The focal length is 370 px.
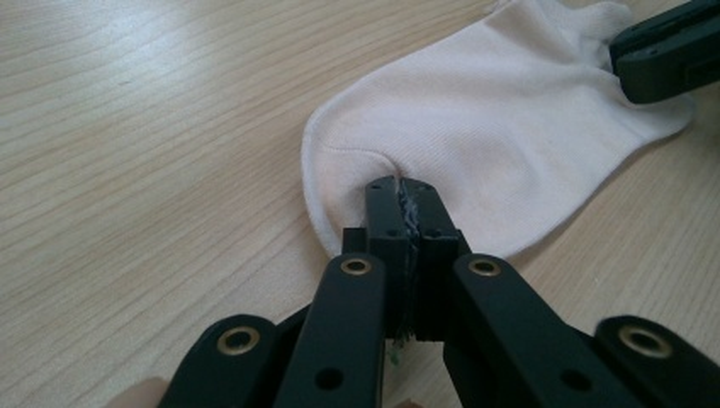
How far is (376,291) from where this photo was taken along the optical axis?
0.064m

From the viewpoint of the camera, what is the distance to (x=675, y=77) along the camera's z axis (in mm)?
146

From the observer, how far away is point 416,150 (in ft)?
0.356

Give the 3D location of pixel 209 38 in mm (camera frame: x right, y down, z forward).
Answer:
(-62, -68, 151)

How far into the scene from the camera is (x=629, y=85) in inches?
6.13

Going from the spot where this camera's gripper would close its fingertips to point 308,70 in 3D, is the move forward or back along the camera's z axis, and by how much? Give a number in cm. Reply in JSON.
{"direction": "forward", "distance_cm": 3.8}

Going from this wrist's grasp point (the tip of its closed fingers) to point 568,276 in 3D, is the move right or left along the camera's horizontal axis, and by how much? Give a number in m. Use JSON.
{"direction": "right", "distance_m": 0.057}

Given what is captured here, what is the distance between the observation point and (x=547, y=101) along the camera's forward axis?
149 mm

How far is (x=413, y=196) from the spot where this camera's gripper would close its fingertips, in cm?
1.9

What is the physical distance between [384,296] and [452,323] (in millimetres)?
20

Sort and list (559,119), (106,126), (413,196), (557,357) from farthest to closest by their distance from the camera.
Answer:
(559,119) → (106,126) → (413,196) → (557,357)

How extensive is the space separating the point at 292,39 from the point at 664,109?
0.561 feet

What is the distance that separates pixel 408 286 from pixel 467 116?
0.075 meters

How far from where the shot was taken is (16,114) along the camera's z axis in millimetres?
118

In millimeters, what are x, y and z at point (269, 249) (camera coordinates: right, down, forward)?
(-27, 13, 108)

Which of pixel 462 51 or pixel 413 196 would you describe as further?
pixel 462 51

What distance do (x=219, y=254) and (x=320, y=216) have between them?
31mm

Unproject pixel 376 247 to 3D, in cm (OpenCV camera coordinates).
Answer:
(0.3, 0.9, 7.7)

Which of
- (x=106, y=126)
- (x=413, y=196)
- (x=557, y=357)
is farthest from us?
(x=106, y=126)

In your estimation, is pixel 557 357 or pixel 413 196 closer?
pixel 557 357

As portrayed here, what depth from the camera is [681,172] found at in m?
0.153

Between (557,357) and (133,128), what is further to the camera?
(133,128)

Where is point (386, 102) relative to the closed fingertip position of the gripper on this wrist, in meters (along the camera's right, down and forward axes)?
(-0.001, -0.037, 0.015)

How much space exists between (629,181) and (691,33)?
0.063m

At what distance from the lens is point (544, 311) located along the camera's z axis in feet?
0.193

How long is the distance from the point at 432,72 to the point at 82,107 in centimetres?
12.3

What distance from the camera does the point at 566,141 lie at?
0.138 metres
